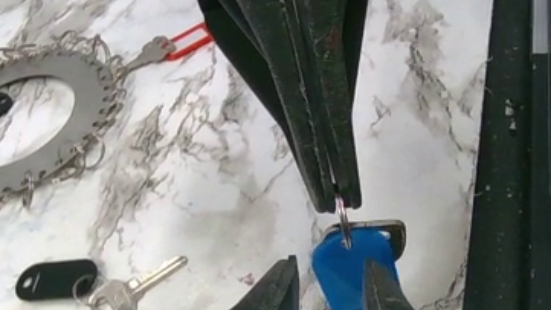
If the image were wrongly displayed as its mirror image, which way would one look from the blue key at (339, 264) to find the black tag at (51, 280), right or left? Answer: Right.
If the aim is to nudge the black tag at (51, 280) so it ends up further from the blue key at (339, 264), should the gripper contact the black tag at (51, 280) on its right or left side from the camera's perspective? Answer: Right.
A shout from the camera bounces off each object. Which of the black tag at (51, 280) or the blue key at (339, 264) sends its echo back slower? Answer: The black tag.
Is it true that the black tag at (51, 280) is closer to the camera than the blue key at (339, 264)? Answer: No.
